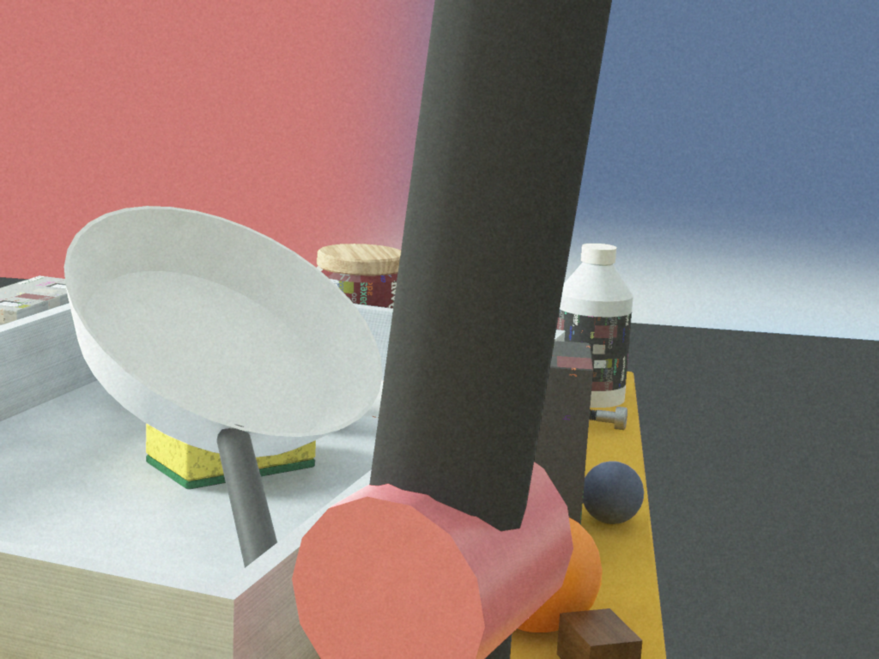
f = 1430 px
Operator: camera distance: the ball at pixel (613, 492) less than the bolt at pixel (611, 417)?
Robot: Yep.
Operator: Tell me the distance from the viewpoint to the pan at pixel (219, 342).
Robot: 105.0 cm.
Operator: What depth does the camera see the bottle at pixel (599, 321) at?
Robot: 123.3 cm.
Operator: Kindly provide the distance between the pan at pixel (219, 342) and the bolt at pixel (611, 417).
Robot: 34.0 cm.
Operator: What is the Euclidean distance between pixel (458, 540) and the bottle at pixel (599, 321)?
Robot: 70.4 cm.
